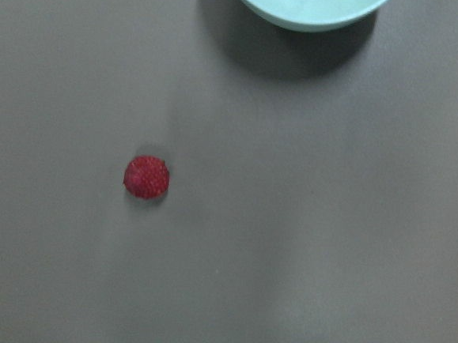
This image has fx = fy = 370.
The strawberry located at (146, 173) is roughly 30mm across.
